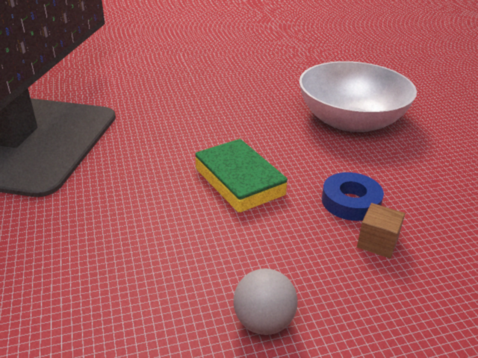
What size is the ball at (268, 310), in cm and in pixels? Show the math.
Real span: about 5.4 cm
Opposite edges: (255, 271), (276, 332)
Span in pixels = sqrt((276 - 255)^2 + (332 - 271)^2) = 65 px
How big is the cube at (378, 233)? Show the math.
Real span: about 4.9 cm
Opposite edges: (372, 252), (387, 208)
Span in pixels = sqrt((387 - 372)^2 + (252 - 208)^2) = 46 px
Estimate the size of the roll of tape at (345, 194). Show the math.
Real span: about 6.8 cm
Opposite edges: (323, 191), (382, 201)
Span in pixels = sqrt((382 - 323)^2 + (201 - 191)^2) = 60 px
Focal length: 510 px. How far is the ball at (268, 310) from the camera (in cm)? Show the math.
Depth = focal length * real span / span in pixels = 510 * 5.4 / 65 = 42.4 cm
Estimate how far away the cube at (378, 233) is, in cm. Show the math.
Depth = focal length * real span / span in pixels = 510 * 4.9 / 46 = 54.3 cm
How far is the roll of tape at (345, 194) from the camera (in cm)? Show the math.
Depth = focal length * real span / span in pixels = 510 * 6.8 / 60 = 57.8 cm
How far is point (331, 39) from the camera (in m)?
1.05
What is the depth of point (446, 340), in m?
0.45
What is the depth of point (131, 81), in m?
0.87
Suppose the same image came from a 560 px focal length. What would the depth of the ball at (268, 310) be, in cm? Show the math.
Depth = focal length * real span / span in pixels = 560 * 5.4 / 65 = 46.5 cm
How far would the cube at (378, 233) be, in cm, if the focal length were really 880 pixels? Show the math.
Depth = focal length * real span / span in pixels = 880 * 4.9 / 46 = 93.7 cm
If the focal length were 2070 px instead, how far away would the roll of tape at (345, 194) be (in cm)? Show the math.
Depth = focal length * real span / span in pixels = 2070 * 6.8 / 60 = 234.6 cm
